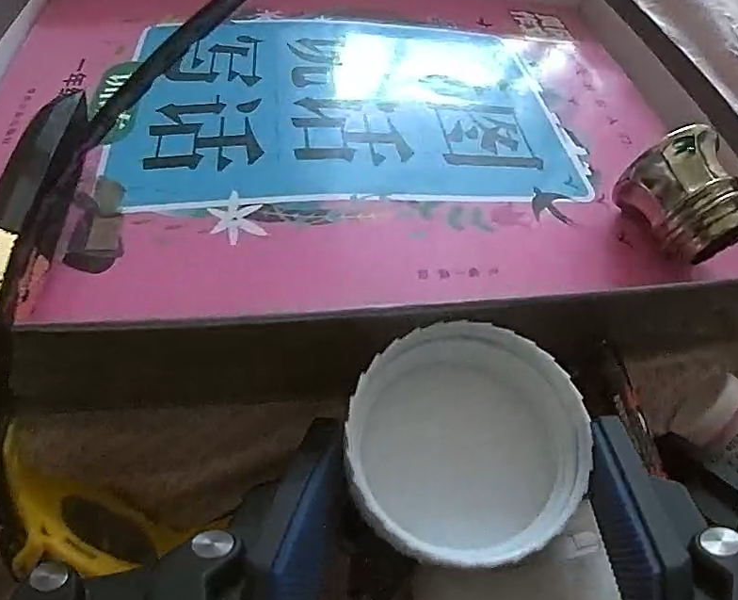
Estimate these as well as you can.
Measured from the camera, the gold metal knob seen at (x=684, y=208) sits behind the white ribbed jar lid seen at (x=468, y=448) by 0.05 m.
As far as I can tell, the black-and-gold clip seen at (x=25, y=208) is 0.13 m from the camera.
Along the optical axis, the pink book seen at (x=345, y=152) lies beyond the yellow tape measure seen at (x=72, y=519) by 0.08 m.
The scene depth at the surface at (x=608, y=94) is 0.24 m.
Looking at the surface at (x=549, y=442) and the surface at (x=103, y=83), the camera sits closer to the surface at (x=549, y=442).
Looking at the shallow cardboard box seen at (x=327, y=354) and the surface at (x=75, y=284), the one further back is the surface at (x=75, y=284).
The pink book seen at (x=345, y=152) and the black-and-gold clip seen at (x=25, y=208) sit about 0.10 m from each other.
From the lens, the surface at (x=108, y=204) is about 0.16 m away.
